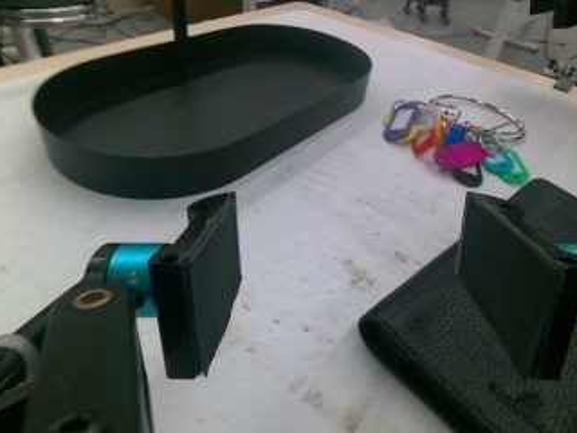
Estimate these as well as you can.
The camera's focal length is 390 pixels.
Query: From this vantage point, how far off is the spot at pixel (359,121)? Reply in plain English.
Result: Its depth is about 33.7 cm.
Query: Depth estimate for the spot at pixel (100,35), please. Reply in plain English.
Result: It's roughly 215.1 cm from the lens.
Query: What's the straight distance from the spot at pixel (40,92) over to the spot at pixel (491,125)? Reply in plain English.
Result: approx 36.4 cm
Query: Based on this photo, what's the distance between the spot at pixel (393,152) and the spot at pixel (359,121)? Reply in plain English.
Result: That's roughly 5.0 cm.
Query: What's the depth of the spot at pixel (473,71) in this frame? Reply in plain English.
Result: 46.3 cm from the camera.
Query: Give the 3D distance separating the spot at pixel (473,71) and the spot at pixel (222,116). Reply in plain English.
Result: About 32.8 cm.
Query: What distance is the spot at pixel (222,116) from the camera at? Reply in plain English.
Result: 32.2 cm, roughly.
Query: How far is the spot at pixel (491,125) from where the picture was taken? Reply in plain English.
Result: I'd say 35.7 cm.
